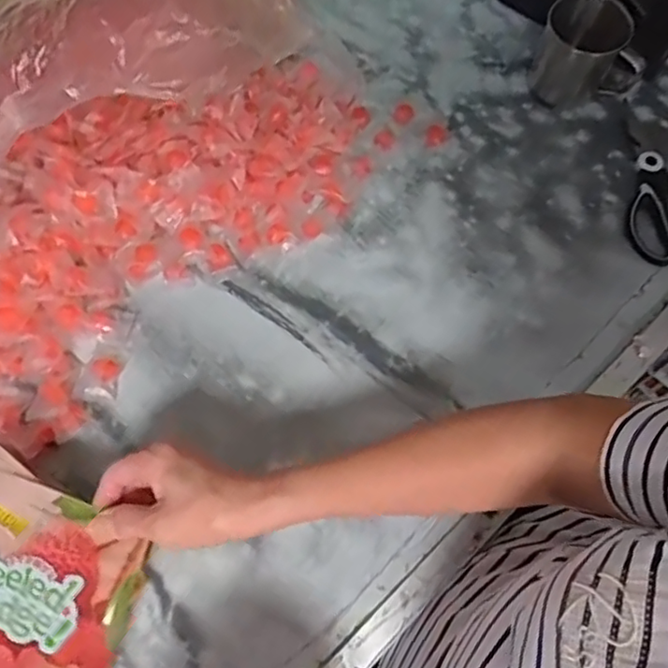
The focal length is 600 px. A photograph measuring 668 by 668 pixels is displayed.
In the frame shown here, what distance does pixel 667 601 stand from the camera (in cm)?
24.7

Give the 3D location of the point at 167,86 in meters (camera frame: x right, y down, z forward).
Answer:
(-0.132, -0.197, 0.479)

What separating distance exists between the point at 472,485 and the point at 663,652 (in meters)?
0.16

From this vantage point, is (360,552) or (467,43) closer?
(360,552)

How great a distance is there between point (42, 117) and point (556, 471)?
1.479 ft

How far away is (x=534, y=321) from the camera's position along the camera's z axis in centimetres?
55.8

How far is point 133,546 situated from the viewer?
41.4 centimetres

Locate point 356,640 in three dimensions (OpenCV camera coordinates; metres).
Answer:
(0.017, 0.230, 0.450)

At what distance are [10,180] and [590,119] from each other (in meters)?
0.58

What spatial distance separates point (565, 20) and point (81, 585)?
0.66 m

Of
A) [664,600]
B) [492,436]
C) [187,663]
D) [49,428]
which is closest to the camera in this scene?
[664,600]

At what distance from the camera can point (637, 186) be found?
608mm

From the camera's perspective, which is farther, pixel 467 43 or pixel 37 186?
pixel 467 43

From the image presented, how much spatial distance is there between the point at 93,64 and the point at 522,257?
405 mm

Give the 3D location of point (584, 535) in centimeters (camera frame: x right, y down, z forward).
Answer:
(19.1, 15.4, 45.6)

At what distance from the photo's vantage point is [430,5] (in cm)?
69.7

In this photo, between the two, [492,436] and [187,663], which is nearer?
[492,436]

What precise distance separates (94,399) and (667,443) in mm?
432

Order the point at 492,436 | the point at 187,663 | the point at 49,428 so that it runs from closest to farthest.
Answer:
1. the point at 492,436
2. the point at 187,663
3. the point at 49,428

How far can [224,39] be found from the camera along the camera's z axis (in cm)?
49.7

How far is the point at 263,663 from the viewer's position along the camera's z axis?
0.45 metres

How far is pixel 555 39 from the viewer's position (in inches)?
22.68

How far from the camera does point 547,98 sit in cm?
63.3
